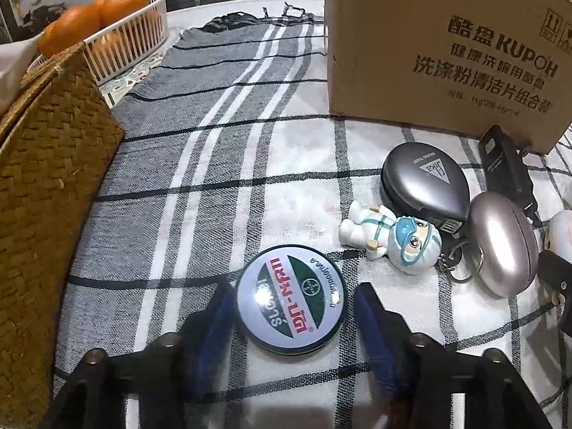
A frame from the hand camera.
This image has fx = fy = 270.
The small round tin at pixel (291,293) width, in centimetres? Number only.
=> 4.5
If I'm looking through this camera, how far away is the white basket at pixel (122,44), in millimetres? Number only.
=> 237
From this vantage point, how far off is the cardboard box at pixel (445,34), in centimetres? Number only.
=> 11.3
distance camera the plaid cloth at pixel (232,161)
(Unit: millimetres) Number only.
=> 169
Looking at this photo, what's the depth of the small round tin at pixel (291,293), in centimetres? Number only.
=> 10.7
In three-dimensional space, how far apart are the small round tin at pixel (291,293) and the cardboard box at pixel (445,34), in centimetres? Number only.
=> 16.6
